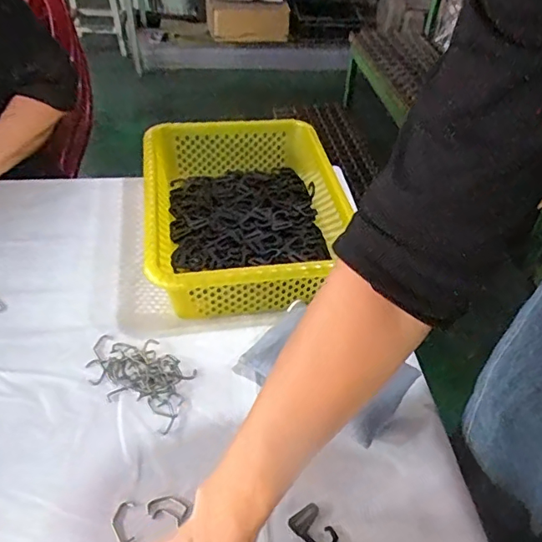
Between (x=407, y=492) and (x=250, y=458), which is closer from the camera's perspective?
(x=250, y=458)

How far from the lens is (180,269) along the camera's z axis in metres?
0.654

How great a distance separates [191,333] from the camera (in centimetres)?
58.3

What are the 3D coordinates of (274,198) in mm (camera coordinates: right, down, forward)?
(6, -106, 751)

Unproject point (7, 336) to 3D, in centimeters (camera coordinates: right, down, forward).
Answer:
(-29.6, 7.4, 57.5)

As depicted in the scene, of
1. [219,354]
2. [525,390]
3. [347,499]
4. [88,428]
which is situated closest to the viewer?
[525,390]

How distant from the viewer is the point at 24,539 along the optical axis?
412 mm

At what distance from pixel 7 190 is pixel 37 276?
20.2 cm

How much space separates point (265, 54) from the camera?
8.776 feet

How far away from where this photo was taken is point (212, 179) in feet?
2.648

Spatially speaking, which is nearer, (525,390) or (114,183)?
(525,390)

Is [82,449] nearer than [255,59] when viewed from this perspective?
Yes

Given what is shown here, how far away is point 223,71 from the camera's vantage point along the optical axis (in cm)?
274.1

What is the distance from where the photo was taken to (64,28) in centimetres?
117.9

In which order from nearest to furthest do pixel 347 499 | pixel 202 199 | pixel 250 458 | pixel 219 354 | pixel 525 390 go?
pixel 250 458 < pixel 525 390 < pixel 347 499 < pixel 219 354 < pixel 202 199

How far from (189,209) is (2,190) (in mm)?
280

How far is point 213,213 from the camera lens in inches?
28.63

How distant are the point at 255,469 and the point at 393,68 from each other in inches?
69.66

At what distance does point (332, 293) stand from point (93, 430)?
31.2 centimetres

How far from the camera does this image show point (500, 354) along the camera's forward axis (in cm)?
45.1

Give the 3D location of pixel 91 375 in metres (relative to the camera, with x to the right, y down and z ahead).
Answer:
(-0.191, 0.112, 0.538)

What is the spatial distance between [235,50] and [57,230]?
2.097m

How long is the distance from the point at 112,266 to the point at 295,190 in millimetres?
288
